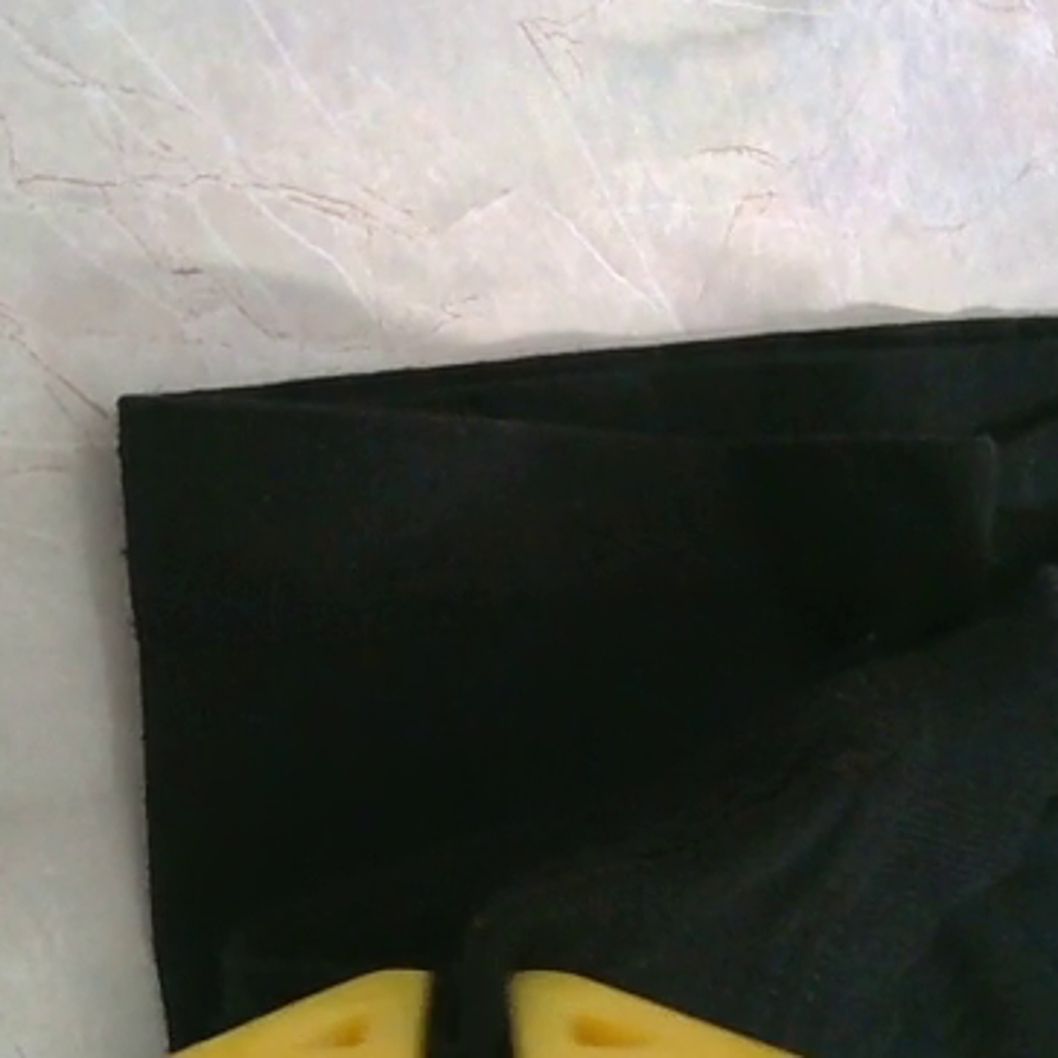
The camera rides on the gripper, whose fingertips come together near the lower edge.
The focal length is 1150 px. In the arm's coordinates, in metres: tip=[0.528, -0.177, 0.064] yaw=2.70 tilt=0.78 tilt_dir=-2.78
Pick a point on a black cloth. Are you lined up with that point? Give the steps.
Black cloth: pixel (648, 671)
Where the gripper would land if it went straight down: (305, 964)
Offset right in the image ≈ 0.046 m
Offset up in the image ≈ 0.031 m
Image right, in the arm's axes = (cos(yaw), sin(yaw)) = (cos(2.70), sin(2.70)) = (-0.904, 0.427)
Image up, in the arm's axes = (-sin(yaw), cos(yaw)) = (-0.427, -0.904)
Move = offset right × image right + offset up × image up = 0.046 × (-0.904, 0.427) + 0.031 × (-0.427, -0.904) = (-0.055, -0.008) m
Goal = tip + move = (0.528, -0.177) + (-0.055, -0.008) = (0.473, -0.185) m
Distance to move = √((-0.055)² + (-0.008)²) = 0.056 m
Lined up (within 0.02 m)? 0.056 ≥ 0.02, so no
